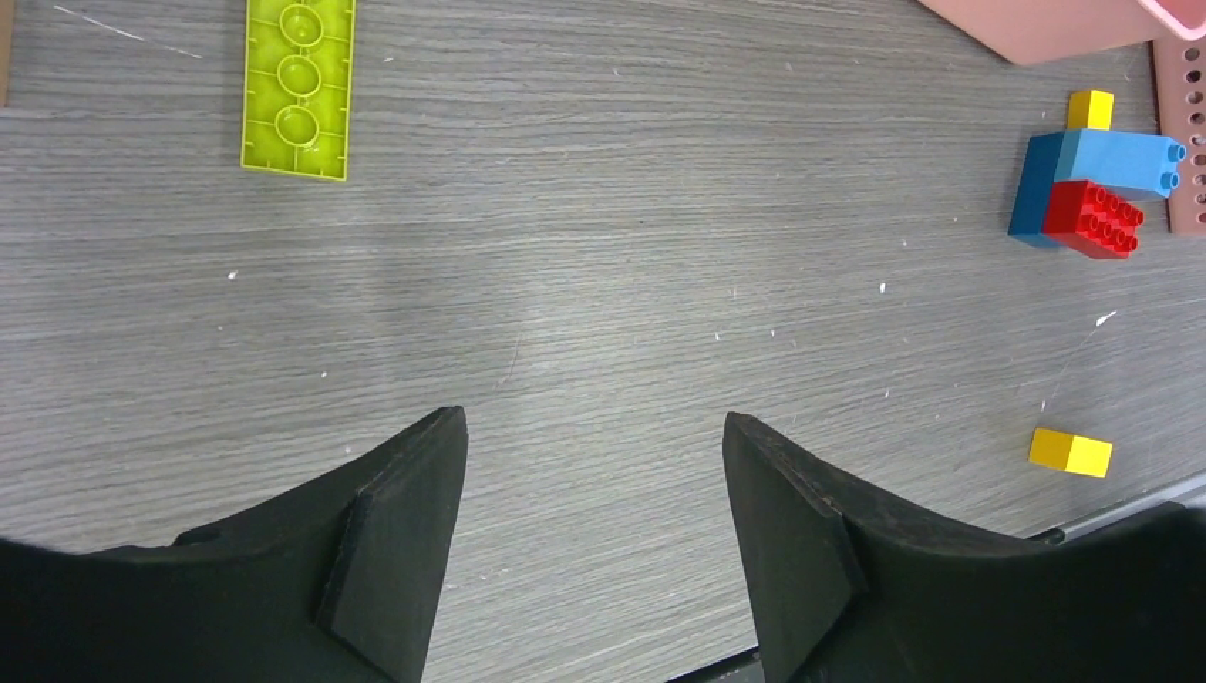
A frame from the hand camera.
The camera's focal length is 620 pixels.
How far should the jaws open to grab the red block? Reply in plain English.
Roughly 1.5 inches.
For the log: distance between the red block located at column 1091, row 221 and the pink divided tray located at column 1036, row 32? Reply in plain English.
About 4.4 inches apart.
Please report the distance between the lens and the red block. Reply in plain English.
I'd estimate 13.8 inches.
